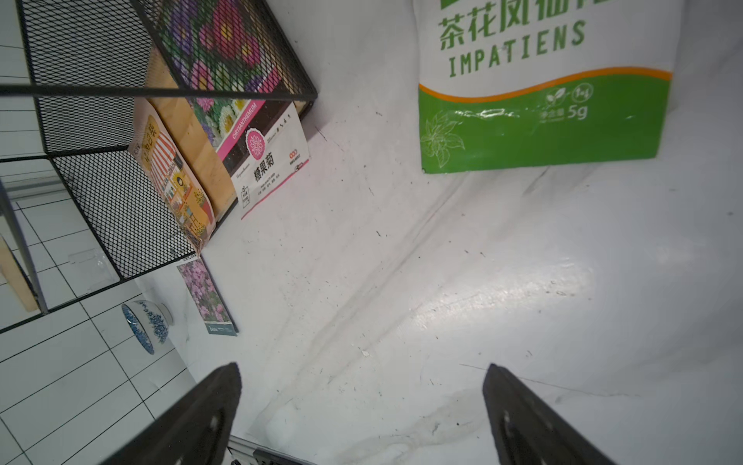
Relative to the gripper's current aim, how far over and up or down is the green seed bag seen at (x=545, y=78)? (in m)
=> right 0.087 meters; up 0.094 meters
What's the approach-axis offset to the green seed bag from the fingertips? (in m)
=> 0.080 meters
